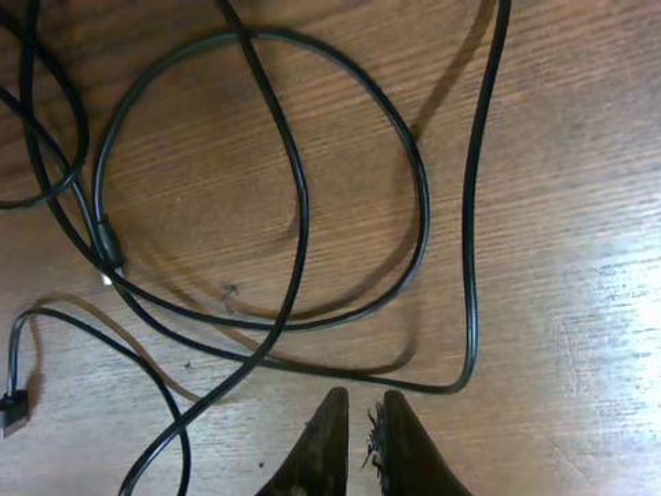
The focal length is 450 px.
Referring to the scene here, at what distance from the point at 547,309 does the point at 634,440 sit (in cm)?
7.3

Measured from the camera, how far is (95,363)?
0.754 feet

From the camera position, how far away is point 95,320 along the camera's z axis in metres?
0.218

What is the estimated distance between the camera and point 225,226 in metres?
0.181

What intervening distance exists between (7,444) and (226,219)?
0.701 feet

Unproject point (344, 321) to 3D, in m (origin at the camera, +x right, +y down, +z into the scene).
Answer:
(0.006, 0.030, 0.183)

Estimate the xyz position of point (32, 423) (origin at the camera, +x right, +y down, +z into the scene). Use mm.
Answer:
(-164, 97, 261)

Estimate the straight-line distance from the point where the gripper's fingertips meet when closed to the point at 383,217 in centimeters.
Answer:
8.3

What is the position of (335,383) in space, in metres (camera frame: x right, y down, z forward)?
(0.002, 0.060, 0.199)

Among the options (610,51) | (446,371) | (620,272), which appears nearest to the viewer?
(610,51)

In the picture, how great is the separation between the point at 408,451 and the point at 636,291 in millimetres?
130

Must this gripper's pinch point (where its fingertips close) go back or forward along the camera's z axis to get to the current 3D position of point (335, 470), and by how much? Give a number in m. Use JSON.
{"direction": "back", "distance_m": 0.031}

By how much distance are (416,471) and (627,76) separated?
0.131m

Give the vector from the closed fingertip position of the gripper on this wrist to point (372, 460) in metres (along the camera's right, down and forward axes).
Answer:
(0.012, 0.068, 0.119)

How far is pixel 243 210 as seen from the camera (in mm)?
176

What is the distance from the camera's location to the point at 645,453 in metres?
0.174

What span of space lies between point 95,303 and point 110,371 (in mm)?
38

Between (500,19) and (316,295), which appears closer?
(500,19)

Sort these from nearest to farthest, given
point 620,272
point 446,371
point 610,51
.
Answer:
1. point 610,51
2. point 620,272
3. point 446,371

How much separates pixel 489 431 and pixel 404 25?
0.541 ft

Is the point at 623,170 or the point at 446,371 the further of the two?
the point at 446,371

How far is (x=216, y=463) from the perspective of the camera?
9.40 inches

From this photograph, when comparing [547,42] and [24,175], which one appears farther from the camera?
[24,175]

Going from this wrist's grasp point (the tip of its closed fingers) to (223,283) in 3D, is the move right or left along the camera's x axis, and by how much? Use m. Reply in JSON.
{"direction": "left", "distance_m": 0.052}

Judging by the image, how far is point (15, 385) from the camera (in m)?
0.248

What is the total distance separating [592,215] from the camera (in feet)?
0.471

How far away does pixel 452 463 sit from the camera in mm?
201
